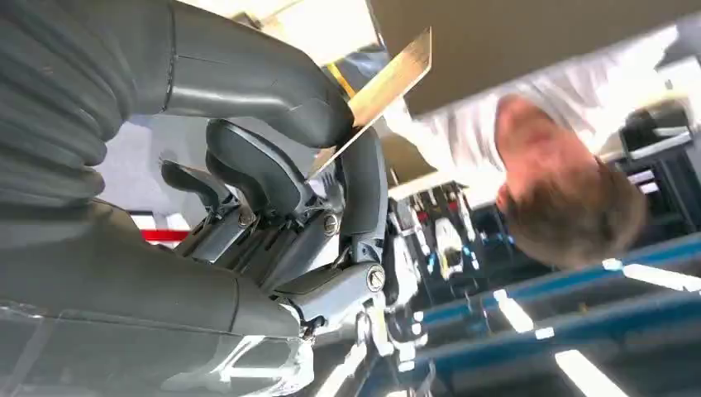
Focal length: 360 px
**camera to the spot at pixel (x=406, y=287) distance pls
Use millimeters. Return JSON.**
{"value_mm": 2037}

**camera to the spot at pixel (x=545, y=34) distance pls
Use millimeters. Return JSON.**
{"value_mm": 274}

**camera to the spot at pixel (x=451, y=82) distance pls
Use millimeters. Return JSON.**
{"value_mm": 285}

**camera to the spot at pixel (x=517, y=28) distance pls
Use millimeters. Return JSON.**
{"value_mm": 283}

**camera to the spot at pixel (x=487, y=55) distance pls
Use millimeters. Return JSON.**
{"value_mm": 284}

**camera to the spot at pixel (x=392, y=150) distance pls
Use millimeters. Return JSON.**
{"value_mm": 2619}

